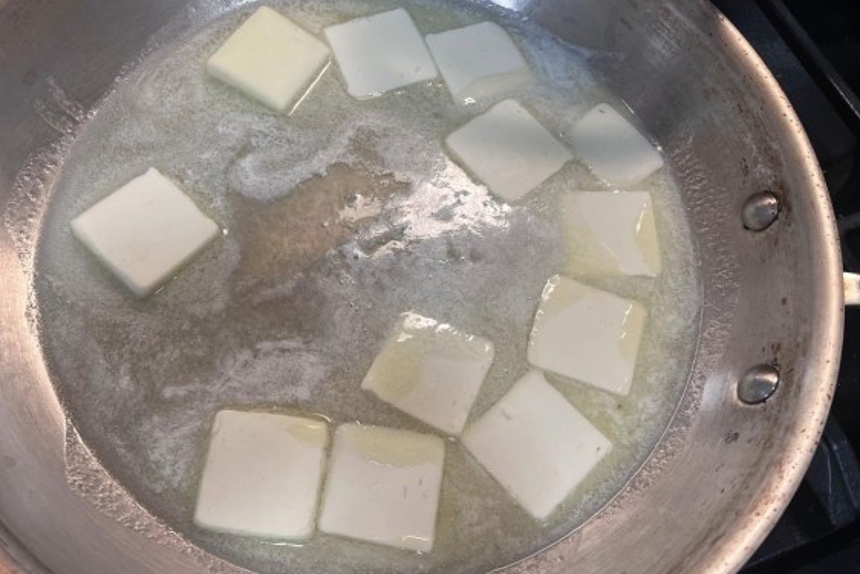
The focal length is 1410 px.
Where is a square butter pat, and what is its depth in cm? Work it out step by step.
Pixel: (536, 444)
Endpoints: (496, 403), (576, 485)
Apparent span = √((576 − 496)² + (485 − 403)²) = 115 px
Actual span ≈ 3.2 cm
Depth = focal length × actual span ÷ apparent span = 1410 × 3.2 ÷ 115 = 39.2 cm
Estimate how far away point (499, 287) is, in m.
0.418
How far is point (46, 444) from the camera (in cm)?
39.3
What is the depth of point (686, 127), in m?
0.440
